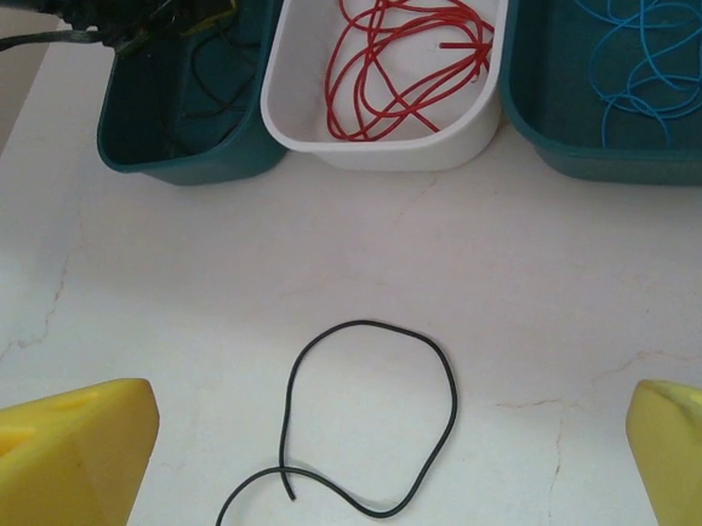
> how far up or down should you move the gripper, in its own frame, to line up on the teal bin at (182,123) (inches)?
down by 1.3
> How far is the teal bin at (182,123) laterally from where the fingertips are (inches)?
left by 7.7
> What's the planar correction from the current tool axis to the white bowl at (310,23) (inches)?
left by 2.4, up by 2.1
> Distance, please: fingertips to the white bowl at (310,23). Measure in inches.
13.3
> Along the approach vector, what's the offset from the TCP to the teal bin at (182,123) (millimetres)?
374
